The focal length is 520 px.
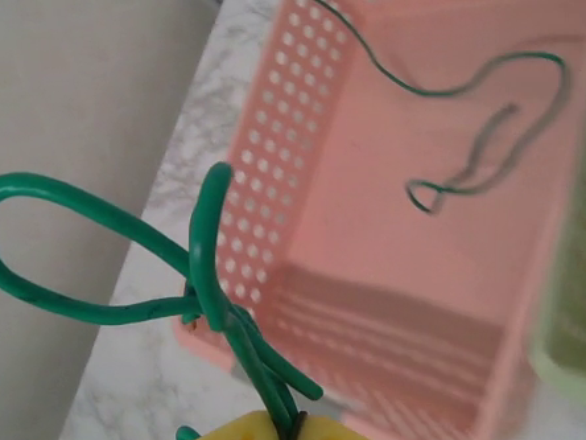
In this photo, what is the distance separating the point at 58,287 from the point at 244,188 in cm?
30.9

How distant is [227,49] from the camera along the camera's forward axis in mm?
540

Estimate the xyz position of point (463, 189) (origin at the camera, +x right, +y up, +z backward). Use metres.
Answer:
(0.106, 0.019, -0.325)

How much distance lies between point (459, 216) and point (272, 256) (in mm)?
139

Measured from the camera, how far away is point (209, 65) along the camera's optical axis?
55.2cm

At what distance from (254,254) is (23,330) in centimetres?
31.4

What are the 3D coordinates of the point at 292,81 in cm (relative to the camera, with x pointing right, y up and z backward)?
(-0.1, 9.9, -37.9)

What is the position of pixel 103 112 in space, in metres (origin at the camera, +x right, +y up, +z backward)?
(-0.205, 0.115, -0.564)

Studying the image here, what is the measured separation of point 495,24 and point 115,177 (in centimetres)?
41.8

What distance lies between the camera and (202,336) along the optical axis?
32.4cm

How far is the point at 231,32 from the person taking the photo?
1.785 ft

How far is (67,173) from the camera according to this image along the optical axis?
21.48 inches

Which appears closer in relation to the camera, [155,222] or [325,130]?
[325,130]

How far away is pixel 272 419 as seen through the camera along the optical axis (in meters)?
0.085

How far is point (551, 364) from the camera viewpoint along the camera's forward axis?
197 mm

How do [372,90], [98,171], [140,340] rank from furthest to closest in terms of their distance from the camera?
[98,171] → [140,340] → [372,90]

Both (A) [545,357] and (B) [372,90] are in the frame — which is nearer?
(A) [545,357]

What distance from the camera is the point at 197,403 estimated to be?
0.417 metres

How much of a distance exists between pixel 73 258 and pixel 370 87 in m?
0.370

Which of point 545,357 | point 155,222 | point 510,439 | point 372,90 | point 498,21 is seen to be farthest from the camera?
point 155,222

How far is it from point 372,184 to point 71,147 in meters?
0.341

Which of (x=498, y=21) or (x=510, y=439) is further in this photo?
(x=498, y=21)

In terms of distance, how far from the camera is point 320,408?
0.832 feet
